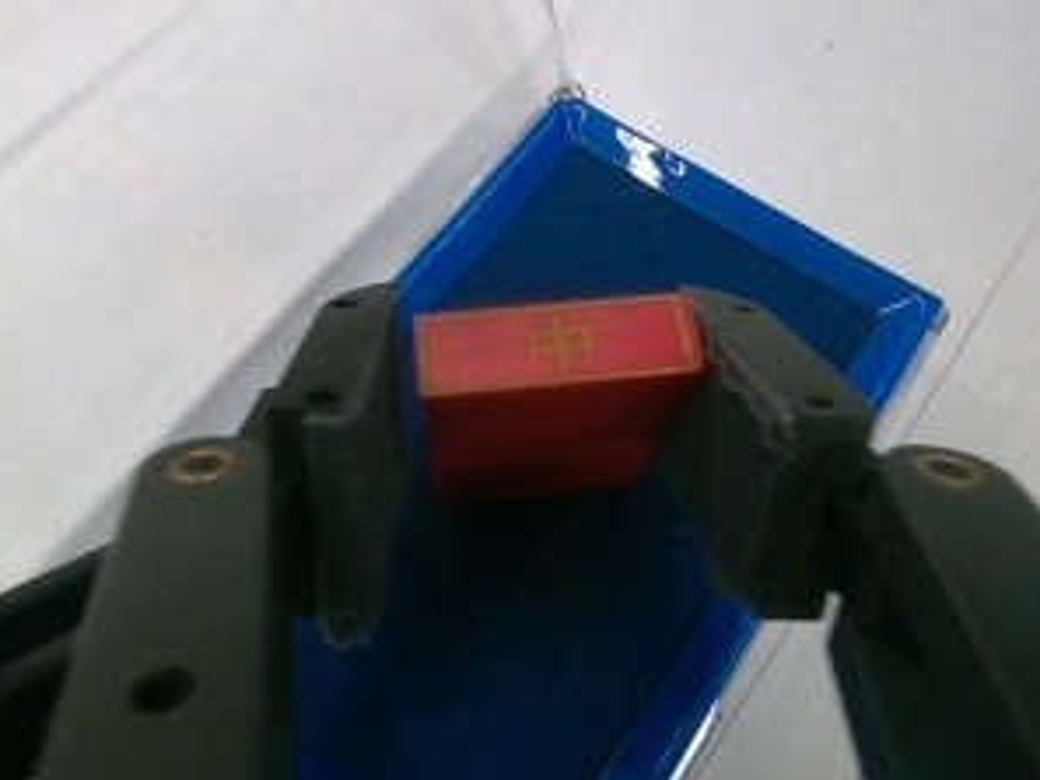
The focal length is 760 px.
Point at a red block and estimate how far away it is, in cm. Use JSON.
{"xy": [558, 383], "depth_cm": 7.9}
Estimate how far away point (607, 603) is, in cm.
11.6
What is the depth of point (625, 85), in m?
0.17
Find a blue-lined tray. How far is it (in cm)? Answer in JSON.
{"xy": [505, 722], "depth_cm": 11.0}
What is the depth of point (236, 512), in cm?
6.9
